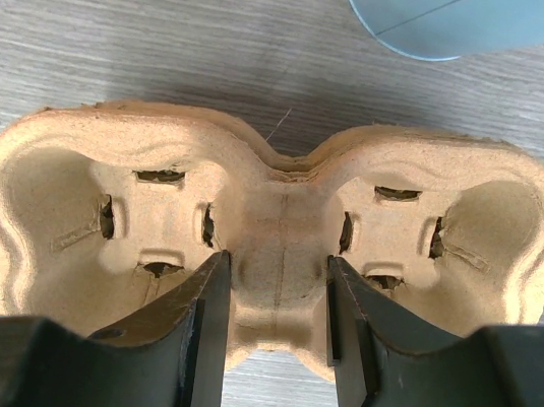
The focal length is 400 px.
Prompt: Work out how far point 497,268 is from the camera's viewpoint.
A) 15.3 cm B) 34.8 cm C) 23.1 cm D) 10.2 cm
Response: A

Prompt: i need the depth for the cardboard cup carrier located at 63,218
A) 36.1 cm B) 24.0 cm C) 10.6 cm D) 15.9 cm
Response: D

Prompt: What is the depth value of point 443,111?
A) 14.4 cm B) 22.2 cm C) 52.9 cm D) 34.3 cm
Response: B

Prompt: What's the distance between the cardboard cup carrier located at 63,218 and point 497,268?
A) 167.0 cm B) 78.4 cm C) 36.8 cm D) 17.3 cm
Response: D

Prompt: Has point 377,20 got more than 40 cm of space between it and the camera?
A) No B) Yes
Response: A

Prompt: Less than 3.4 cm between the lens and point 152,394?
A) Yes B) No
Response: B

